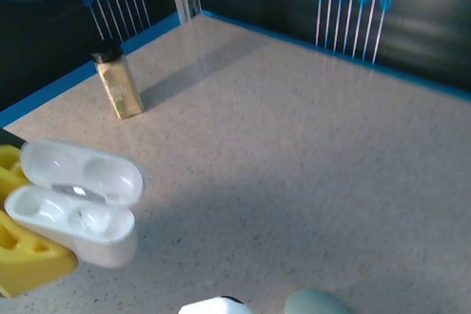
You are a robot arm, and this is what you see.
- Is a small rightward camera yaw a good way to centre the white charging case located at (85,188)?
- No
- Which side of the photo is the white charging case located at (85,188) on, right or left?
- Left
